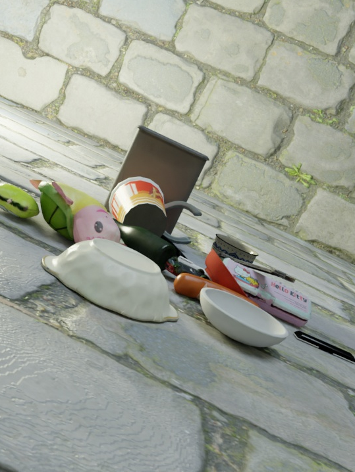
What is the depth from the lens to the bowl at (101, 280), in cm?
88.1
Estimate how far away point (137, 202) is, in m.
1.244
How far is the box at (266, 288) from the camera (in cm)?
121.4
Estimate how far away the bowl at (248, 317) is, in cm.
94.7
